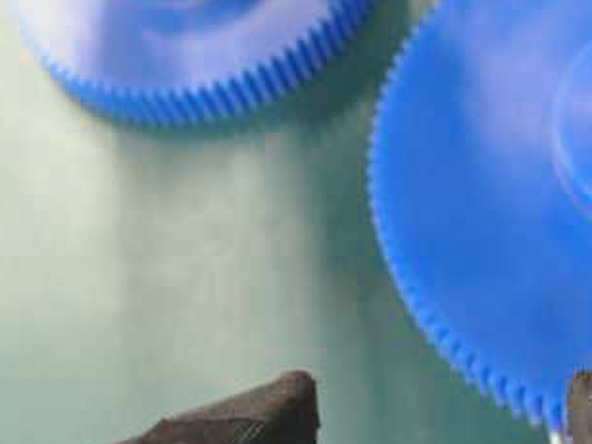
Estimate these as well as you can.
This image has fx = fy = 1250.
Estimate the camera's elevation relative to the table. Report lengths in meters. 0.306
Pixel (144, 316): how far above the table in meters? 0.000
